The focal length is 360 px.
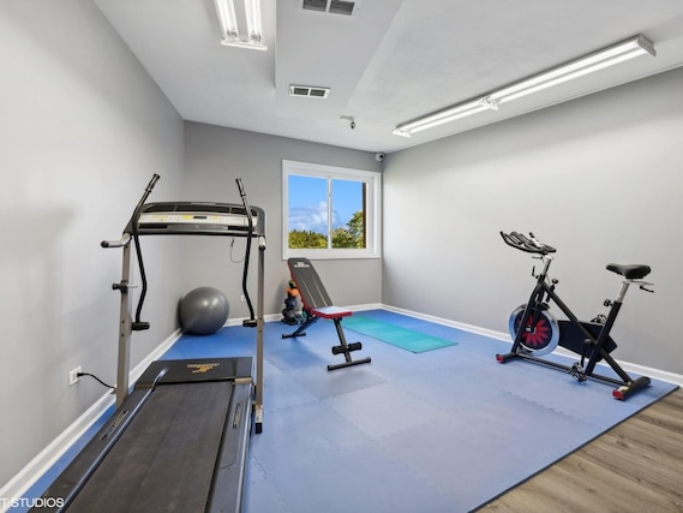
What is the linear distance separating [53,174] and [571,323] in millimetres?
4282

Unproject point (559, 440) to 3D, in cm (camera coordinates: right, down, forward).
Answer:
(144, 121, 231)

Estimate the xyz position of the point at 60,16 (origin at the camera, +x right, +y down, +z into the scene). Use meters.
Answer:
(-1.66, -1.42, 2.15)

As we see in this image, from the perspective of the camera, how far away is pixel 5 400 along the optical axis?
1.71m

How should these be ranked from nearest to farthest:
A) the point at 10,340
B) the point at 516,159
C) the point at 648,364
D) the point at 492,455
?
the point at 10,340 → the point at 492,455 → the point at 648,364 → the point at 516,159

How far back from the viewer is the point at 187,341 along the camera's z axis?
4.54m

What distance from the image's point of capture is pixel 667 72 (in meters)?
3.29

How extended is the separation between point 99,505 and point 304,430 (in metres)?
1.29

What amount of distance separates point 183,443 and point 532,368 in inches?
132

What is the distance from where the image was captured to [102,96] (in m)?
2.68

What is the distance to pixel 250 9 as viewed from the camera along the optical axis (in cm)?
259

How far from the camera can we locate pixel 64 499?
4.50ft

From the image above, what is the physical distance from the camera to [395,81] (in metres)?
3.68

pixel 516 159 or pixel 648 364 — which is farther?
pixel 516 159

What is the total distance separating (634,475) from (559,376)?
153cm

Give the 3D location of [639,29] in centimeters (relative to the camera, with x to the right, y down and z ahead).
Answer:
(229, -174, 269)

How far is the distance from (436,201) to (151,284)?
165 inches

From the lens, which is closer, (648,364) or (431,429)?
(431,429)

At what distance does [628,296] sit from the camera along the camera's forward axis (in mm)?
3550

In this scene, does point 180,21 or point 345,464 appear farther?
point 180,21

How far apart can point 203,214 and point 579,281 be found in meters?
3.93

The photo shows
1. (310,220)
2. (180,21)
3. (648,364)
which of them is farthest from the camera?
(310,220)

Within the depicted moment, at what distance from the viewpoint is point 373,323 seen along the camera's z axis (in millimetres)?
5615
